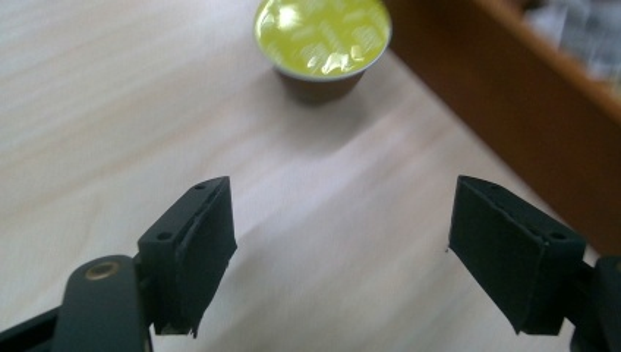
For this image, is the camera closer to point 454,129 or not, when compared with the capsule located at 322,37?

no

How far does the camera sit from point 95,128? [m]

It's 0.143 meters away.

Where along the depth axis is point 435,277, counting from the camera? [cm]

Around 13.1 centimeters.

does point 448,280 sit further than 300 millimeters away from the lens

no

